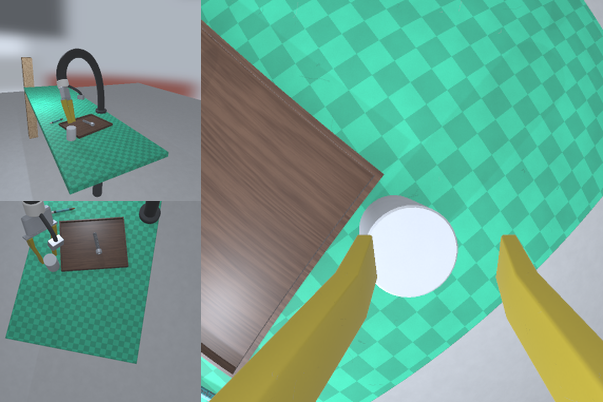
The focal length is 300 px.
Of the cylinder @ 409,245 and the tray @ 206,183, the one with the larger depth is the tray.
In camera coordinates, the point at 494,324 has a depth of 1.188 m.
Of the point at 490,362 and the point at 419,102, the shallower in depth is the point at 419,102.
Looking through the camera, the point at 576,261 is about 1.242 m away.
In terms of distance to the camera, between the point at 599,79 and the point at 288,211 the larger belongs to the point at 599,79.
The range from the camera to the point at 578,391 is 0.056 m.
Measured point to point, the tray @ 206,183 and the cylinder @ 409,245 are 0.160 m apart.
